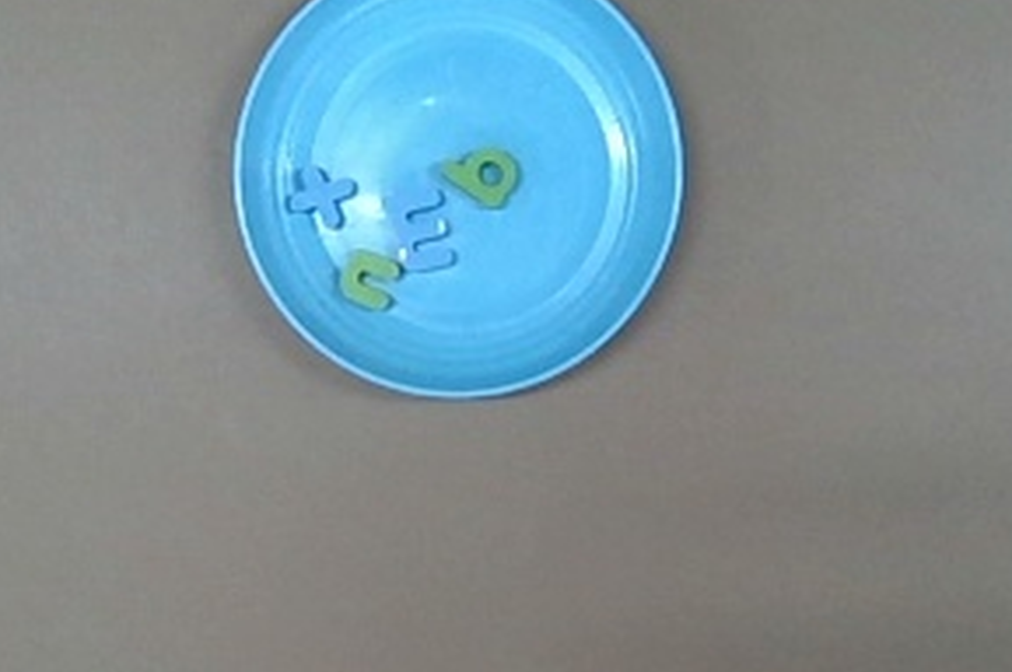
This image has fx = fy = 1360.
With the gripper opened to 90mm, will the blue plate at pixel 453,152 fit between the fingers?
No.
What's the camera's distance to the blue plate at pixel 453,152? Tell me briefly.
The blue plate at pixel 453,152 appears at a camera distance of 24.4in.
